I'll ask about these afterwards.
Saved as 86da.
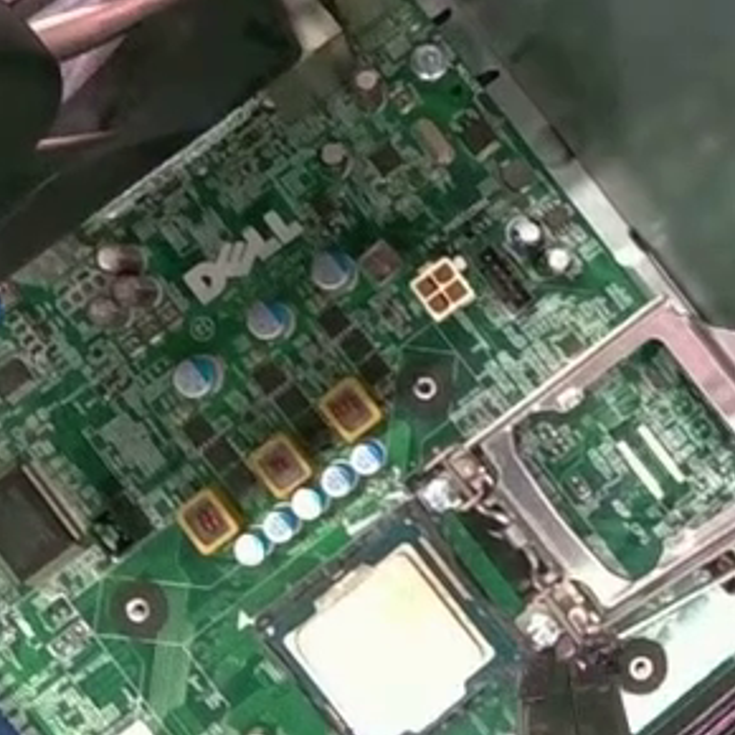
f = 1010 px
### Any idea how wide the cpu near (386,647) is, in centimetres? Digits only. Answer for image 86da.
3.3

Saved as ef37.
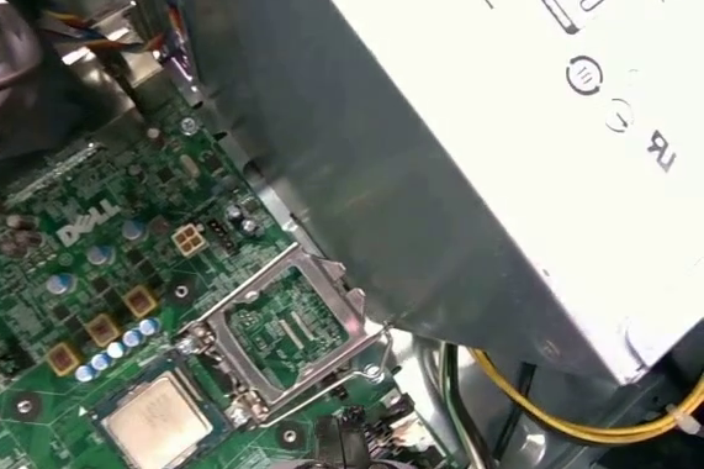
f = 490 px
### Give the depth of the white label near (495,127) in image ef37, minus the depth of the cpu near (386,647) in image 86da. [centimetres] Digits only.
-13.1

